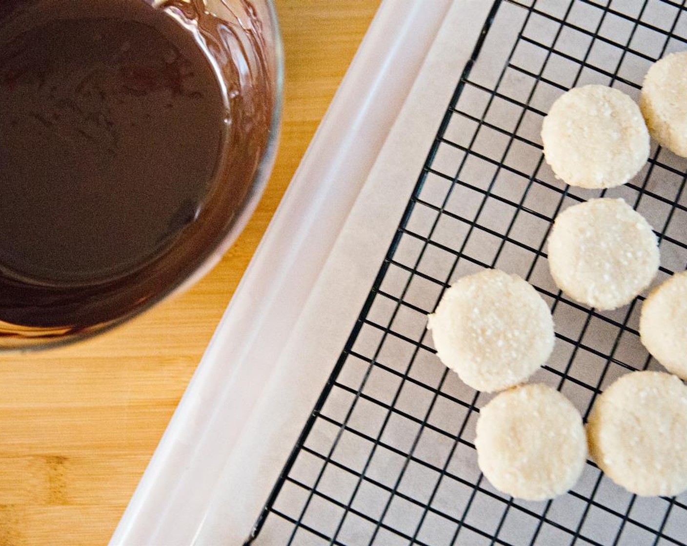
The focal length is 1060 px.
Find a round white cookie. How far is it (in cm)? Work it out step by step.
Location: (492, 329)
Edges: (439, 303), (547, 357)
Size in the image = √((547 − 439)² + (357 − 303)²) = 121 px
Real size ≈ 4.5 cm
Depth = focal length × real size / size in the image = 1060 × 4.5 / 121 = 39.4 cm
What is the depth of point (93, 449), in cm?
43.3
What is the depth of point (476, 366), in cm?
39.7
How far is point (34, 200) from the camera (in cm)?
40.2
